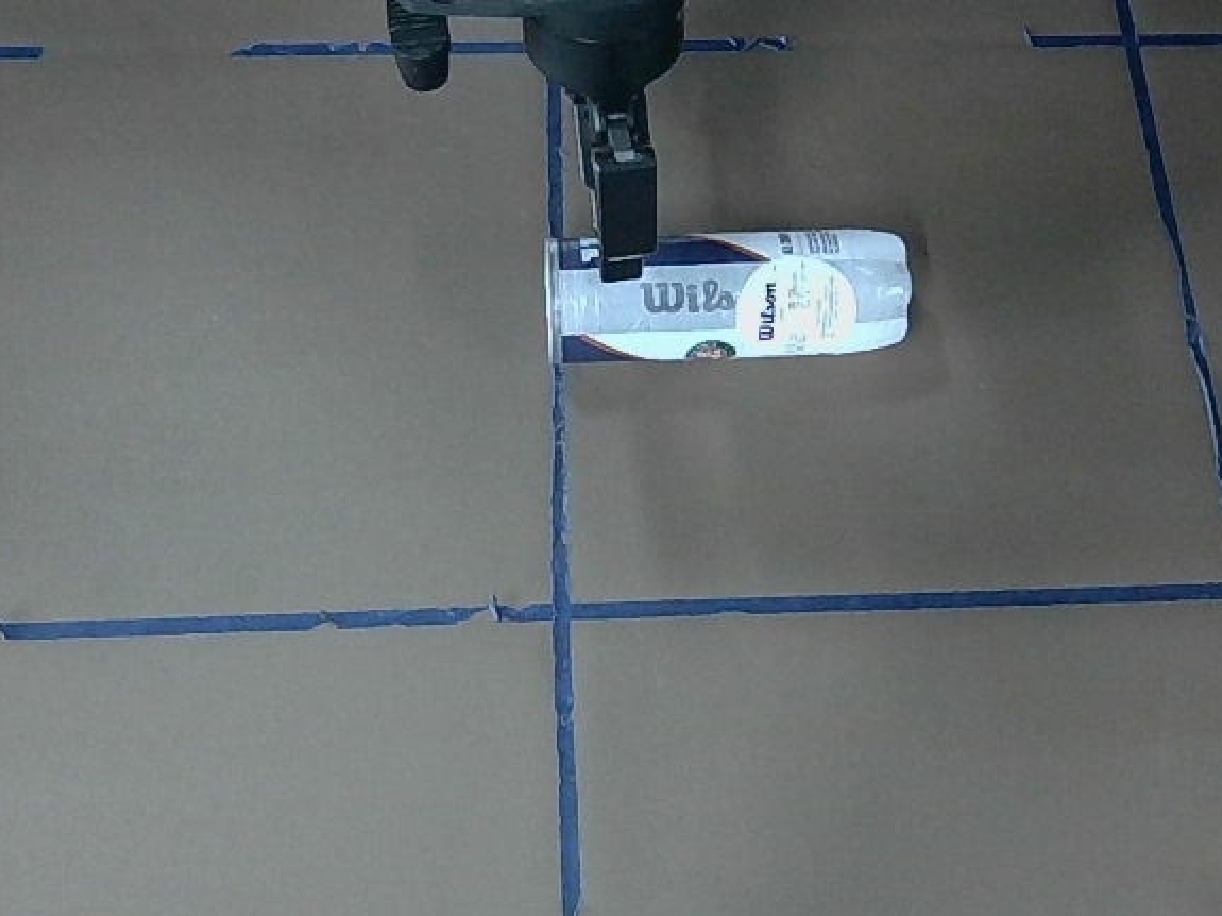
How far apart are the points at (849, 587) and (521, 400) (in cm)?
22.5
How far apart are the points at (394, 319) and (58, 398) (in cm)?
20.3
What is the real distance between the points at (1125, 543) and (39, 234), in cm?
69.3
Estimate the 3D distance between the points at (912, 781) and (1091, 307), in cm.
32.6
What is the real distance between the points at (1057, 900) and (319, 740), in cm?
40.5
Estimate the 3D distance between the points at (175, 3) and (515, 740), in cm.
56.1
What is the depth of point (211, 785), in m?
0.784
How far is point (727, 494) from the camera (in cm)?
86.8
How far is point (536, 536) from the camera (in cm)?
84.9
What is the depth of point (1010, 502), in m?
0.875
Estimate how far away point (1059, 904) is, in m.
0.779
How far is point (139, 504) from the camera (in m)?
0.850
